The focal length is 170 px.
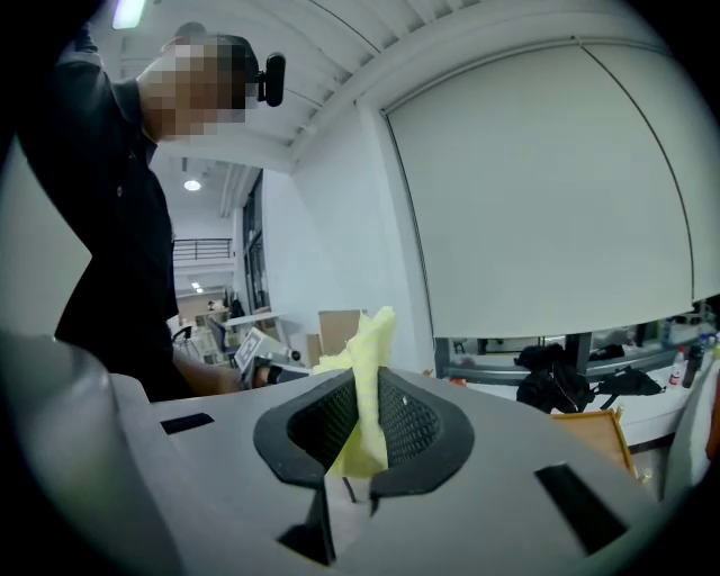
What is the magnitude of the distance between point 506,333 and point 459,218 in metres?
0.686

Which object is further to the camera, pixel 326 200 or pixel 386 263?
pixel 326 200

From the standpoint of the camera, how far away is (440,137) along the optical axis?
84.7 cm

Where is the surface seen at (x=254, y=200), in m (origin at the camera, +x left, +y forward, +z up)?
(3.295, 4.113, 2.492)

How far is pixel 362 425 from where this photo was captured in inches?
3.53

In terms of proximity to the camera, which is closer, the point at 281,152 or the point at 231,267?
the point at 281,152

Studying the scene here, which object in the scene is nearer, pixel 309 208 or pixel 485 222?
pixel 485 222

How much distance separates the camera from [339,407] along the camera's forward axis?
78 mm

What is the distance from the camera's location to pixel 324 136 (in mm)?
1310

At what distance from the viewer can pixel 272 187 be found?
218.9 cm

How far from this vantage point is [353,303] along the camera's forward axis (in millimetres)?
1222

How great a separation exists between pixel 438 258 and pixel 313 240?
1.111m

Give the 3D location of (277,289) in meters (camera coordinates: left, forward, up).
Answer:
(1.274, 2.223, -0.048)

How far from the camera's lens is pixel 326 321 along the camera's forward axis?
1.439 m

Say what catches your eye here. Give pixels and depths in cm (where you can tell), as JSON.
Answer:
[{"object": "shelf", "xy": [590, 434]}, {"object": "cloth", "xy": [363, 394], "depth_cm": 9.0}]

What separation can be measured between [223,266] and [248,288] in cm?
151.2

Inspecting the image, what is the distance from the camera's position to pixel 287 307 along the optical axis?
2.040 meters

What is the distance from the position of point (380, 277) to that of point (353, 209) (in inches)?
20.90
